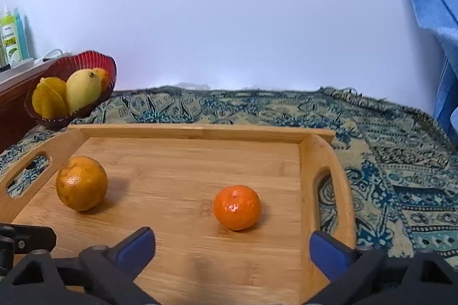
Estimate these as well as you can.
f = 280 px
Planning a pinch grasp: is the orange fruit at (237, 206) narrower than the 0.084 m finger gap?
yes
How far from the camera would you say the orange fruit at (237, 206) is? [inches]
approximately 8.3 in
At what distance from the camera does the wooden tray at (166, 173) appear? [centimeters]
approximately 29.2 cm
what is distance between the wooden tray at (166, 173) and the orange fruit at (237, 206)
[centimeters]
approximately 11.3 cm
